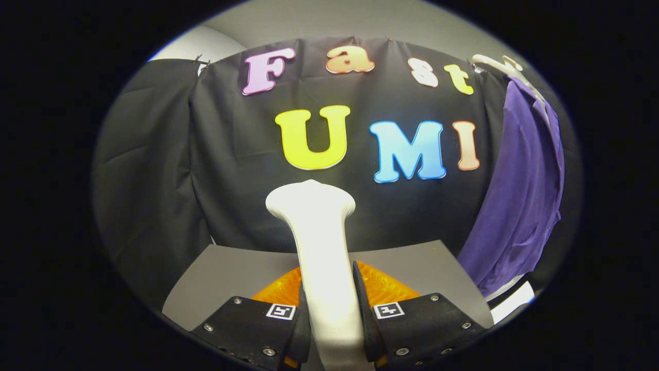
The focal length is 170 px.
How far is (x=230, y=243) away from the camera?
0.661m

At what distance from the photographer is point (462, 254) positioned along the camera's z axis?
10.54 inches

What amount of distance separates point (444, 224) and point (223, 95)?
1.301m

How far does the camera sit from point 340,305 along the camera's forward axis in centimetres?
8.0

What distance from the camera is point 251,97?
558mm

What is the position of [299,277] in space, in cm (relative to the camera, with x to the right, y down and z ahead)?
(-2.6, 7.5, 11.3)

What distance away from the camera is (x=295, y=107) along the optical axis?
60.9 cm

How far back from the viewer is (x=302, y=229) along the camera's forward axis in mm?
129

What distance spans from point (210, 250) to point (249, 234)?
0.431 meters

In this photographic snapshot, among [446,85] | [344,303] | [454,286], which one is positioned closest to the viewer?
[344,303]

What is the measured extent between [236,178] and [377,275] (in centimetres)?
69.3

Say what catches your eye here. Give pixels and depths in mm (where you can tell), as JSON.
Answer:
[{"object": "purple garment", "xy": [520, 196]}, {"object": "grey desk", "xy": [226, 273], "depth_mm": 223}, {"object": "white garment steamer", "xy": [322, 247], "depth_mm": 117}, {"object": "white hanger", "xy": [505, 68]}]

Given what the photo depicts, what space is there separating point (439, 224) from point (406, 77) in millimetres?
851

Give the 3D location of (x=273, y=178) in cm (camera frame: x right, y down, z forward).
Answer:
(-25.3, -6.8, 67.0)

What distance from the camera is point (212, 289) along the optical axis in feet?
0.587

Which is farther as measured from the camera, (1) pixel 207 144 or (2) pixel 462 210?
(2) pixel 462 210

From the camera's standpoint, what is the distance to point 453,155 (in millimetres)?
630

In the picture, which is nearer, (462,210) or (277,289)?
(277,289)
